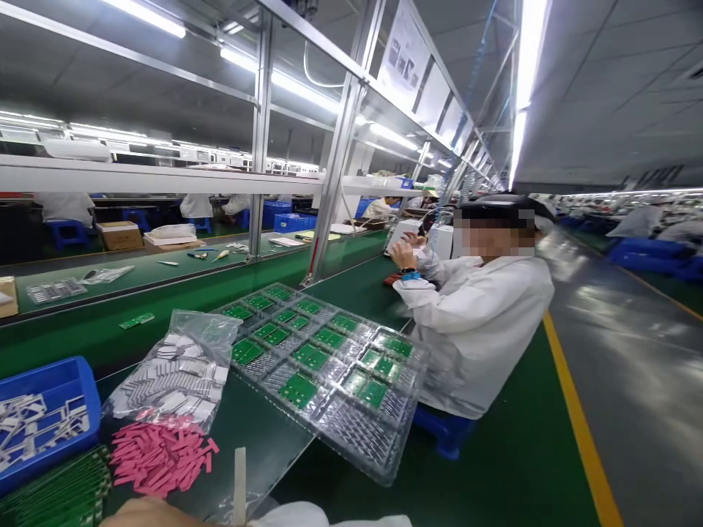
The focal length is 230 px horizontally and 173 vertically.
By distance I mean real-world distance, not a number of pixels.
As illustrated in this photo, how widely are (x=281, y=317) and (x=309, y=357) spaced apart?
0.165 m

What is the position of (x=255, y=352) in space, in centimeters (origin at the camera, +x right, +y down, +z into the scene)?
(-21.6, 27.6, 49.5)

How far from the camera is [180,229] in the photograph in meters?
1.887

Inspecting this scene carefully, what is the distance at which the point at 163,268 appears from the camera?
31.52 inches

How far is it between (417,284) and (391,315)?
0.278 meters

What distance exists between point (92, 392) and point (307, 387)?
37.0 centimetres

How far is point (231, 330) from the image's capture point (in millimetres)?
475

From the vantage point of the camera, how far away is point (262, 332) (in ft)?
1.824

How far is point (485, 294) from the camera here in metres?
0.749

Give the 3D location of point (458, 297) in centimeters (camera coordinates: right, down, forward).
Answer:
(29.0, 12.9, 78.3)

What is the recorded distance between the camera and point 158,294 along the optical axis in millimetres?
607

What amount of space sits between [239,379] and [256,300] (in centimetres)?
31.7

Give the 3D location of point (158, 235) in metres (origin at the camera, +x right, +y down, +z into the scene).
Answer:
(-1.846, -0.359, 1.793)

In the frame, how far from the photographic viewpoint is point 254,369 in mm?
449

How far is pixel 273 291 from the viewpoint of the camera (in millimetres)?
756

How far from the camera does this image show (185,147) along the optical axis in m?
3.489

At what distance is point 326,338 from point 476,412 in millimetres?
786

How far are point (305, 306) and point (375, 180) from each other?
30.44 inches
